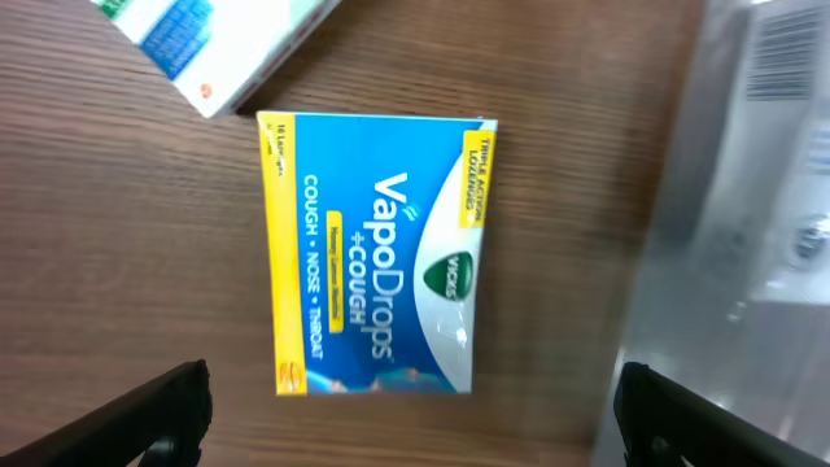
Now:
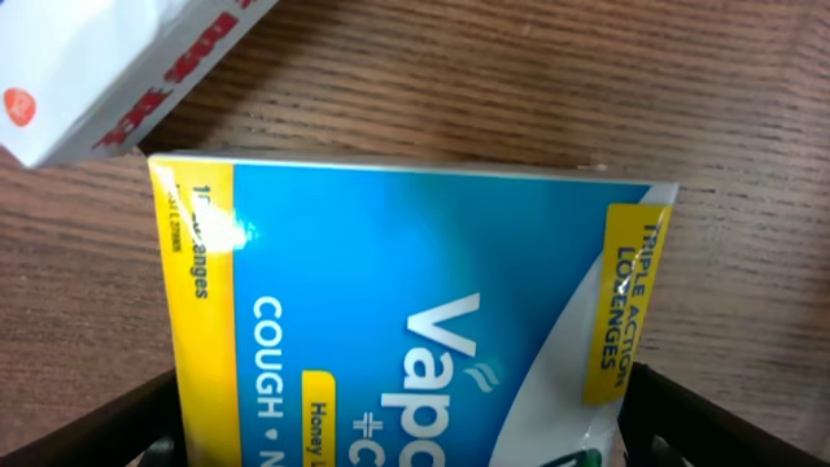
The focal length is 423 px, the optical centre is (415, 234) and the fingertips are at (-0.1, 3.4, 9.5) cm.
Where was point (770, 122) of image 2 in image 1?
[573, 93]
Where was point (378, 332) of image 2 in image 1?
[361, 191]
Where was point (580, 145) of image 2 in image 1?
[469, 106]
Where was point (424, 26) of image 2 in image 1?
[383, 45]
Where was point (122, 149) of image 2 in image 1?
[232, 111]
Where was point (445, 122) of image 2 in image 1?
[395, 95]
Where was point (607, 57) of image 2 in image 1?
[480, 59]
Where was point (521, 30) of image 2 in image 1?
[433, 46]
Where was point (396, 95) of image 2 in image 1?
[369, 81]
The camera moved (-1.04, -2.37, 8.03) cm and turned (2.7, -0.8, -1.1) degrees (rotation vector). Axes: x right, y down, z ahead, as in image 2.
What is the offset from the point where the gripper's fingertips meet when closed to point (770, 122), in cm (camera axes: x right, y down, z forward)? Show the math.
In image 1: (573, 93)
Lens distortion: small
Without the rotation = (573, 93) rotated by (-2.7, 0.8, 1.1) degrees = (580, 117)
Disparity in x = 580 − 770 = -190 px
Pixels from centre = 580 − 415 = 165 px
Depth = (focal length × move right − pixels from centre × move ahead) ÷ disparity = (423 × (-1.04) − 165 × 8.03) ÷ (-190) = (-439.92 − 1324.95) ÷ (-190) = -1764.87 ÷ (-190) = 9.3 cm
Right of the camera = (x − centre x) × depth ÷ focal length = (770 − 415) × 9.3 ÷ 423 = 7.8 cm
Down from the camera = (y − centre y) × depth ÷ focal length = (122 − 234) × 9.3 ÷ 423 = -2.5 cm
From the fingertips = (right, down, depth) − fingertips = (7.8, -2.5, 9.3) − (-0.1, 3.4, 9.5) = (7.9, -5.9, -0.2) cm
If I closed now, would that point be between the fingertips? no
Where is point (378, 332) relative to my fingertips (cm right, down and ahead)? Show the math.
In image 1: (361, 191)
Lens distortion: small
Without the rotation = (361, 191) rotated by (-2.7, 0.8, 1.1) degrees = (368, 210)
Disparity in y = 210 − 332 = -122 px
Pixels from centre = 210 − 234 = -24 px
Depth = (focal length × move down − pixels from centre × move ahead) ÷ disparity = (423 × (-2.37) − (-24) × 8.03) ÷ (-122) = (-1002.51 − (-192.72)) ÷ (-122) = -809.79 ÷ (-122) = 6.6 cm
Right of the camera = (x − centre x) × depth ÷ focal length = (378 − 415) × 6.6 ÷ 423 = -0.6 cm
Down from the camera = (y − centre y) × depth ÷ focal length = (332 − 234) × 6.6 ÷ 423 = 1.5 cm
From the fingertips = (right, down, depth) − fingertips = (-0.6, 1.5, 6.6) − (-0.1, 3.4, 9.5) = (-0.5, -1.9, -2.9) cm
If I closed now, would that point be between the fingertips? no
